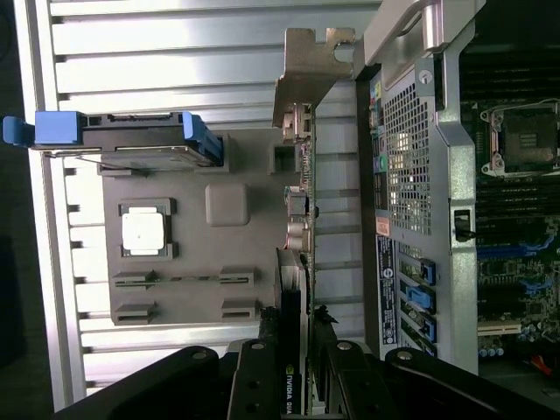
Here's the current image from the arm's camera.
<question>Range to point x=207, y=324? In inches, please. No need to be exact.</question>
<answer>roughly 15in</answer>
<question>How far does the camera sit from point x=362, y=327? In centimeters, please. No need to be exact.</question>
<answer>roughly 39cm</answer>
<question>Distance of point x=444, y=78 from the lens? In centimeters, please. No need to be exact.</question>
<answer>roughly 22cm</answer>
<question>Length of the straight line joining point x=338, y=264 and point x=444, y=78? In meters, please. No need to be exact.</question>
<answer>roughly 0.22m</answer>
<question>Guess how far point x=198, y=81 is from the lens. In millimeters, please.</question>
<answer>roughly 373mm</answer>
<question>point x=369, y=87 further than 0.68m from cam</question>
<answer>no</answer>
